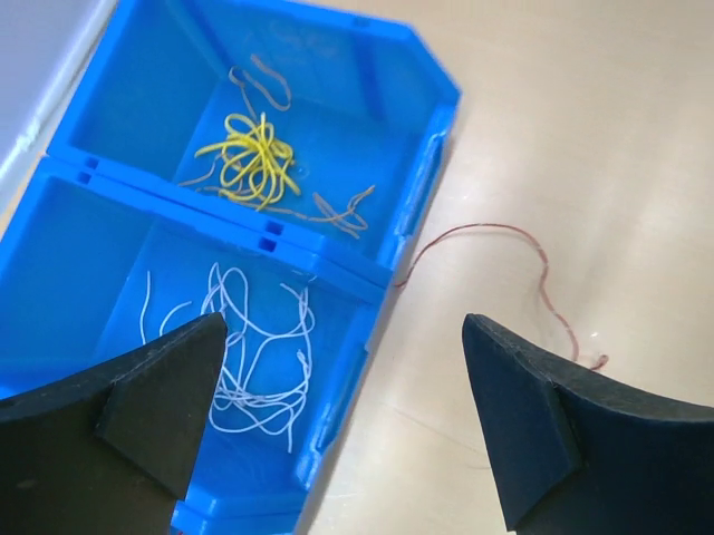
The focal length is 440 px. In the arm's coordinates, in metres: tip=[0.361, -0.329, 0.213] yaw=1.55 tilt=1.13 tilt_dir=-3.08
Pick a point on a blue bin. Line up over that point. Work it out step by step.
Blue bin: pixel (368, 122)
Where the gripper would land: (396, 352)
Error right in the picture ≈ -0.018 m
Error up in the picture ≈ 0.192 m
Picture right, in the arm's axes = (cos(yaw), sin(yaw)) = (cos(1.55), sin(1.55)) = (0.021, 1.000)
Picture up, in the arm's axes = (-sin(yaw), cos(yaw)) = (-1.000, 0.021)
Move = error right × picture right + error up × picture up = -0.018 × (0.021, 1.000) + 0.192 × (-1.000, 0.021) = (-0.192, -0.014) m
Target = tip + move = (0.361, -0.329) + (-0.192, -0.014) = (0.169, -0.343) m
Distance to move = √((-0.192)² + (-0.014)²) = 0.193 m
Lined up already (within 0.02 m)? 0.193 ≥ 0.02, so no
